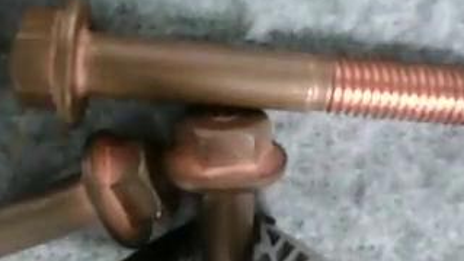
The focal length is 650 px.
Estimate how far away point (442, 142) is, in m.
0.114
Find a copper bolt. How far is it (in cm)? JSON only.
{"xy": [117, 193], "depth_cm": 10.6}
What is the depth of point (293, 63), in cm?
9.8
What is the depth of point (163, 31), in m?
0.109
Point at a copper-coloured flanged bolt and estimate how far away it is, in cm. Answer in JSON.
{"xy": [64, 61], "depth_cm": 9.3}
